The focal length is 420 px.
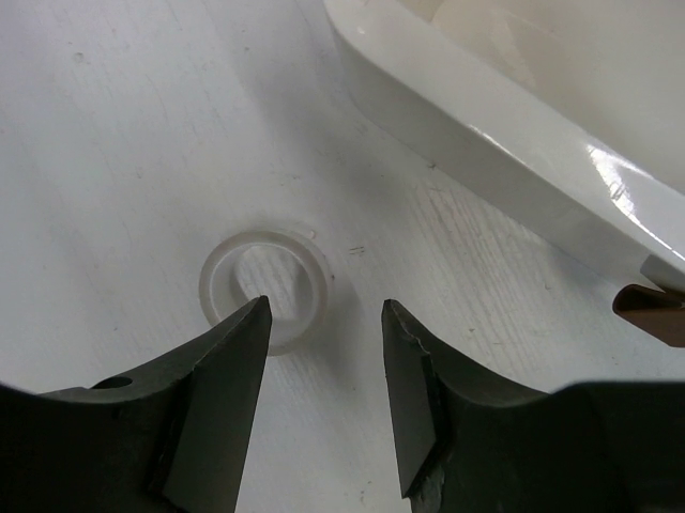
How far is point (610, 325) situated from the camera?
0.167 m

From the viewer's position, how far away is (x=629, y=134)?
15.7 centimetres

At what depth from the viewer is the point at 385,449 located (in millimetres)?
184

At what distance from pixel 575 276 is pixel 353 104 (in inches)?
4.41

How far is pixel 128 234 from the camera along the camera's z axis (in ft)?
0.601

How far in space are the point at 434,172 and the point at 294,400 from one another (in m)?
0.114

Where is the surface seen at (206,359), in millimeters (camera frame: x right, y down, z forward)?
(-29, 21, 90)

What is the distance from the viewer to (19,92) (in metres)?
0.180

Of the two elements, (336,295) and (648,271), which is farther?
(336,295)

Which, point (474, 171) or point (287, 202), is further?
point (287, 202)

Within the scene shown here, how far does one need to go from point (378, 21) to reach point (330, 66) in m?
0.081

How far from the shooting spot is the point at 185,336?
0.612 feet

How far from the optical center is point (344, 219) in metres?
0.173

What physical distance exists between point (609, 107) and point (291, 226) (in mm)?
131

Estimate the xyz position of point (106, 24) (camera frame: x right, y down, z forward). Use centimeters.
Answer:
(-9.9, -10.0, 17.3)

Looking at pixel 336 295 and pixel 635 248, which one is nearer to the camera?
pixel 635 248

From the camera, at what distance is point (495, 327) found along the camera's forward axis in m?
0.172
